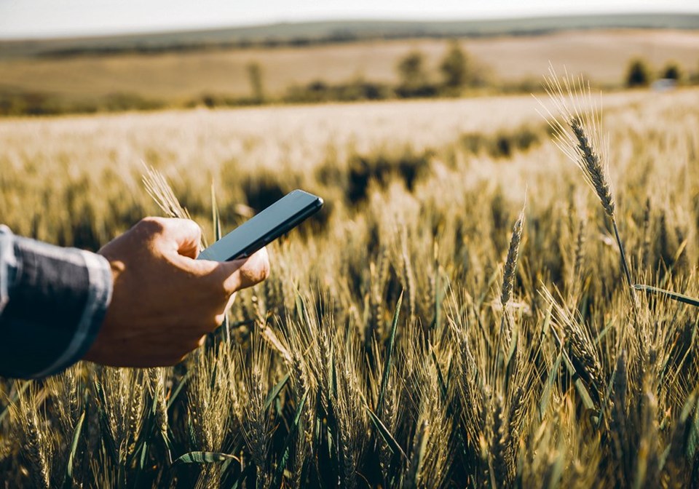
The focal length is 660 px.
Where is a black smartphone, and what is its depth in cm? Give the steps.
Position in the image: (263, 226)
Endpoints: (198, 258), (319, 197)
Apparent size = sqrt((319 - 198)^2 + (258 - 197)^2) = 136 px
Actual size: about 11.2 cm
Depth = focal length * actual size / apparent size = 660 * 11.2 / 136 = 54.4 cm
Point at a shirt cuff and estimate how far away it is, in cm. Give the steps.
Position in the image: (89, 313)
Endpoints: (54, 373), (106, 260)
Apparent size = sqrt((106 - 54)^2 + (373 - 260)^2) = 124 px
Actual size: about 8.7 cm
Depth = focal length * actual size / apparent size = 660 * 8.7 / 124 = 46.3 cm
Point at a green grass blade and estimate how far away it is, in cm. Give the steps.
Position in the image: (389, 353)
Endpoints: (378, 411), (401, 290)
Apparent size = sqrt((401 - 378)^2 + (411 - 290)^2) = 123 px
Actual size: about 10.0 cm
Depth = focal length * actual size / apparent size = 660 * 10.0 / 123 = 53.7 cm
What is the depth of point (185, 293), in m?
0.476
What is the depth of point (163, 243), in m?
0.484
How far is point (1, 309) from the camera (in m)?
0.435
